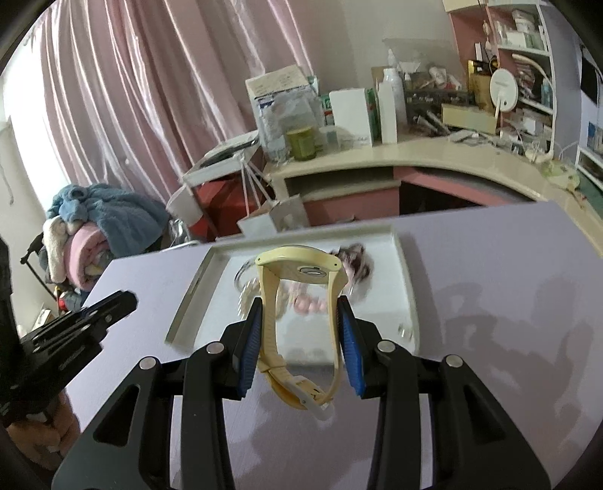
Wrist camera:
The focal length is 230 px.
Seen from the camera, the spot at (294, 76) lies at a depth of 63.2 cm.
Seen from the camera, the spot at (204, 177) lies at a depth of 61.6 cm.
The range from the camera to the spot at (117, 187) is 100.8 cm.
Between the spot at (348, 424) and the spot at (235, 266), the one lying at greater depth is the spot at (235, 266).
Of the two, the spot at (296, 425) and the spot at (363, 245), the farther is the spot at (363, 245).
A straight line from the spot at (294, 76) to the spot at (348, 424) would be 87.0 cm long.
